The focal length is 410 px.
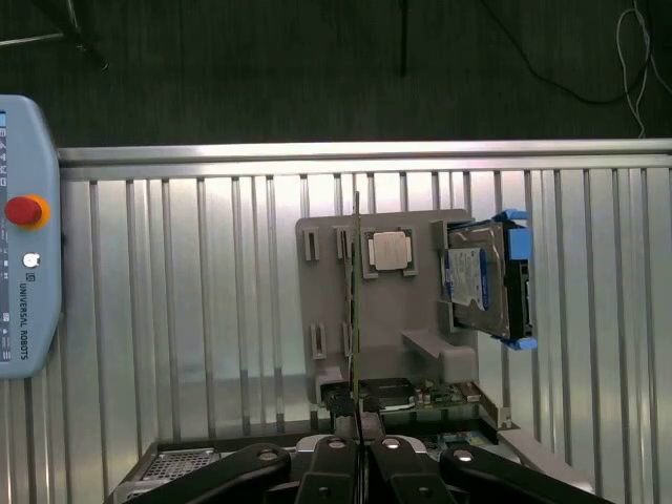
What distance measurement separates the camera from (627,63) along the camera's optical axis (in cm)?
148.3

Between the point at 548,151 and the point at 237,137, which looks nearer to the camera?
the point at 548,151

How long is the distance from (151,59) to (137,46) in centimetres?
6.0

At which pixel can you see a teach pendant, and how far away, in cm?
(26, 236), 42.6 cm

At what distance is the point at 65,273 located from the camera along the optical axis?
0.462 metres

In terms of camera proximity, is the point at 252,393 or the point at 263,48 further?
the point at 263,48

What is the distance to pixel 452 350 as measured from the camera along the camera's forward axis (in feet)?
1.180

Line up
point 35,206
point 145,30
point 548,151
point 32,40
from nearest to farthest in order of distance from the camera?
point 35,206 → point 548,151 → point 32,40 → point 145,30

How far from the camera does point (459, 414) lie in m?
0.498

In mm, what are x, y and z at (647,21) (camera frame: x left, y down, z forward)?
(-1142, -861, 1500)

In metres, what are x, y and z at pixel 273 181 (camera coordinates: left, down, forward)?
(0.073, -0.089, 0.488)

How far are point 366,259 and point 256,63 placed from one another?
108.8 cm

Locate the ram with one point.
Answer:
[357, 305]

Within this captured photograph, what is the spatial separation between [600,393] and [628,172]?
0.289m

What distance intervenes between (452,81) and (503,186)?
1.038 metres

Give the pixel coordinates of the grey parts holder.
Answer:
[327, 305]

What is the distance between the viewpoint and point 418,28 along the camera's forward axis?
139.4cm

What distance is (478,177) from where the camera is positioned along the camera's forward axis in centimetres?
51.0

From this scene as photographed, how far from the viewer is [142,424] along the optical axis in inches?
18.47

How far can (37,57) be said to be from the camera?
1.250m
